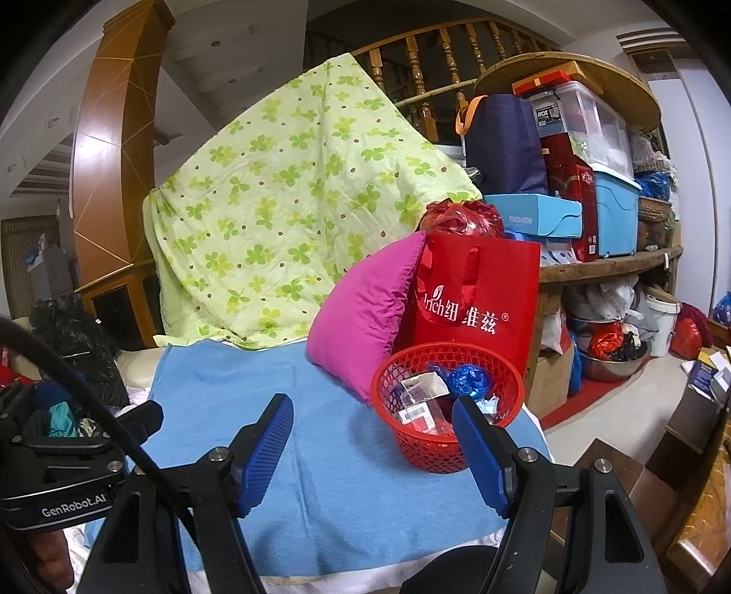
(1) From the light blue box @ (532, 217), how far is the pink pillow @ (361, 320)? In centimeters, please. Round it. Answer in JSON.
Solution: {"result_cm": 51}
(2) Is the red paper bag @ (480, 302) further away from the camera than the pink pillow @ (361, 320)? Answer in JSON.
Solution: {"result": false}
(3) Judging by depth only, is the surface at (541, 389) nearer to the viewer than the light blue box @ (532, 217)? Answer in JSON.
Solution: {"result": false}
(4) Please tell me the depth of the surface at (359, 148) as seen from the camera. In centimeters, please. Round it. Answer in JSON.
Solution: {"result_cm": 91}
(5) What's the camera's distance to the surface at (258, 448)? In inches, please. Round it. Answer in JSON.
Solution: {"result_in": 3}
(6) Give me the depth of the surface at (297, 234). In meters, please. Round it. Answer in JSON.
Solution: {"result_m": 1.21}
